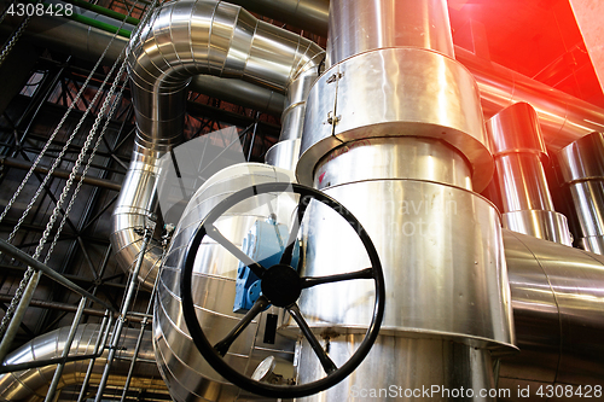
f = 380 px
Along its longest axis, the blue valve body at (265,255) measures 9.5 inches.
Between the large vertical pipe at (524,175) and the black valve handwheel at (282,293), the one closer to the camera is the black valve handwheel.
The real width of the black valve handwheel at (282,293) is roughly 18.2 inches.
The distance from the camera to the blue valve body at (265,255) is 36.8 inches.
